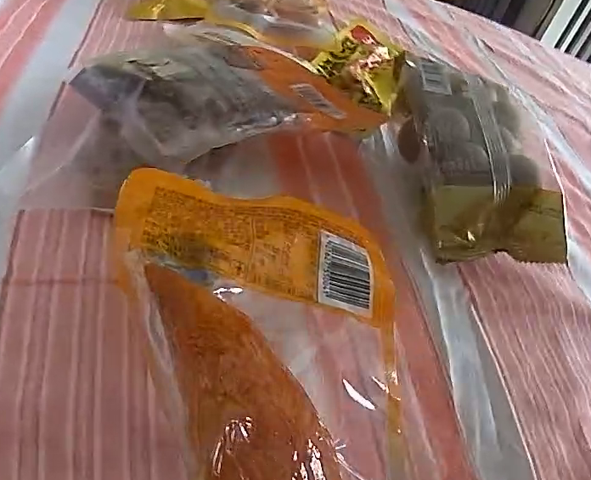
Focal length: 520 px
- How long would a straight line from the point at (73, 37) to the point at (233, 443) be, in millimeters? No need to be exact.
= 321
- From where this photo was taken, how far away is the point at (233, 443), in millimeters? No need to be exact.
= 101
- If I'm looking through this camera, how far away is the point at (449, 80), in millimeters? No need to be exact.
= 257
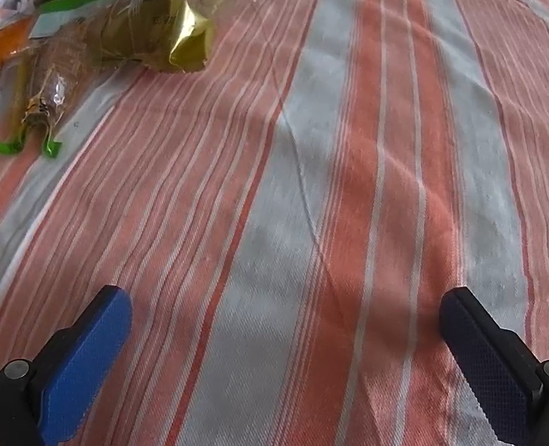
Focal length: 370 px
- How long would a straight line from the point at (323, 60) to the point at (84, 340) be, in millimeters? No need to be exact.
= 173
- From where this photo was taken, how far away is the point at (385, 319), in millimeters? No need to be exact.
= 115
- If I'm looking through this camera, how far away is the point at (276, 212), in millimeters? No need to be exact.
= 138
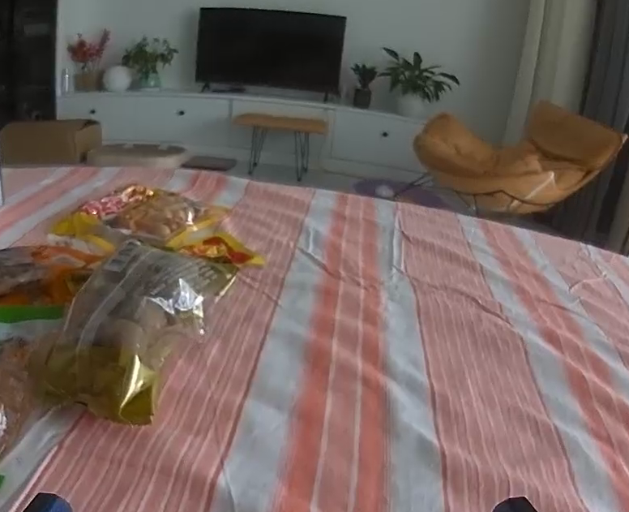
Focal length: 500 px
- How long would a straight line from the point at (498, 60) to the point at (342, 38) be, in millimeters? No need to be exact.
= 1034
- From where this photo was taken, how far away is the point at (89, 153), in millimeters? No need to be exact.
= 3190
- If I'm looking through this camera, how far away is the point at (301, 72), in millimeters? No need to be exact.
= 3232
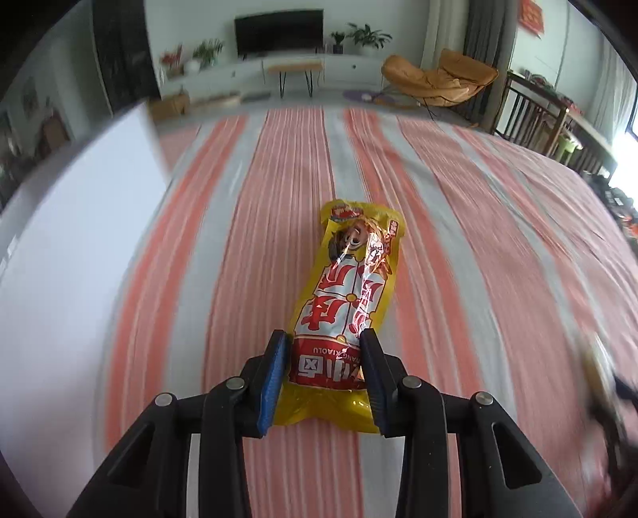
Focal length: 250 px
- How long would a straight line from the point at (457, 145) to the point at (285, 193) be, in millimeters? No need to be exact.
= 275
- From where this photo was taken, how far away is the point at (319, 310), in millimeters? No need to be exact.
= 112
- If I'm looking through this camera, how far away is the point at (457, 145), in millimeters? No need to be exact.
= 287
